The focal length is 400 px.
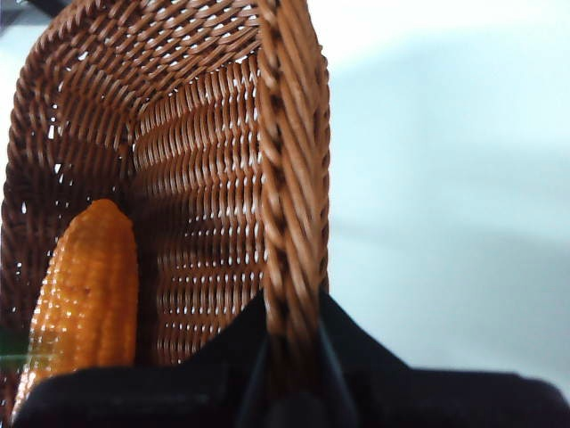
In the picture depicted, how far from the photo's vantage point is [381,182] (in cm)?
29.6

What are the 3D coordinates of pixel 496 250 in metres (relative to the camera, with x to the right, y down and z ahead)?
(0.125, 0.023, 0.247)

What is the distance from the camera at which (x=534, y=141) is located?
253mm

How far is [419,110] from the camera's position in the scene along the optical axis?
29.7 centimetres

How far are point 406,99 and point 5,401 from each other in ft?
1.010

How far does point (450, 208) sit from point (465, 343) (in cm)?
8.5

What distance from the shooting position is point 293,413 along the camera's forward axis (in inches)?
3.06

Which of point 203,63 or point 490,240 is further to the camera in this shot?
point 490,240

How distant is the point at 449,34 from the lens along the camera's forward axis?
30.3 cm

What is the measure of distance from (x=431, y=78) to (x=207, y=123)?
7.12 inches

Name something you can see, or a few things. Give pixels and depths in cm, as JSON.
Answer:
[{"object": "corn", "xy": [87, 284], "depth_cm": 18.1}]

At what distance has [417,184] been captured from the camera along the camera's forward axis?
282 mm

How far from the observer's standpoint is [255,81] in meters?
0.193

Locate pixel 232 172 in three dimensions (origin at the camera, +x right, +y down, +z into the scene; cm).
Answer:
(-2.9, -1.9, 19.4)

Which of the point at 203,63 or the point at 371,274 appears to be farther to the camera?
the point at 371,274

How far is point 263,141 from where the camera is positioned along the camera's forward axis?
107mm

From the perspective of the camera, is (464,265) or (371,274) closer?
(464,265)
